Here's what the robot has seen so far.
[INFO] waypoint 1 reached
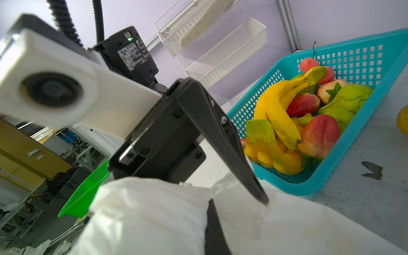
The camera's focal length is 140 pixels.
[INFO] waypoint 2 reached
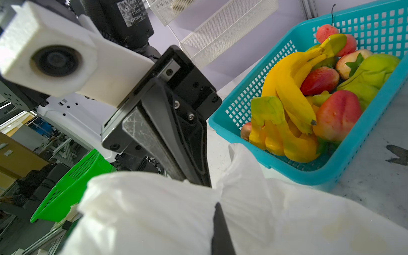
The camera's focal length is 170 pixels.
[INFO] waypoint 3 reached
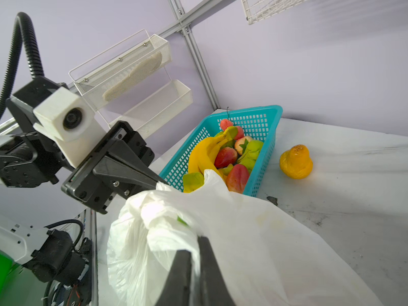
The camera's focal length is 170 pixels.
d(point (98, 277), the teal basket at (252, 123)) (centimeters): 58.1
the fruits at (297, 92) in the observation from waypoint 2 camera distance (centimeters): 27.5
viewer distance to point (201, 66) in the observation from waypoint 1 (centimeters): 64.1
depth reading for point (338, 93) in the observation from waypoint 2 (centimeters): 24.0
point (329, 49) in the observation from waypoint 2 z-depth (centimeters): 32.5
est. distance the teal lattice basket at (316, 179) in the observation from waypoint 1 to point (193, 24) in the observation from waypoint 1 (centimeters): 51.3
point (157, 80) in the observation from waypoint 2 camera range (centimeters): 13.0
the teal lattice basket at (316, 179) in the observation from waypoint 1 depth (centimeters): 17.6
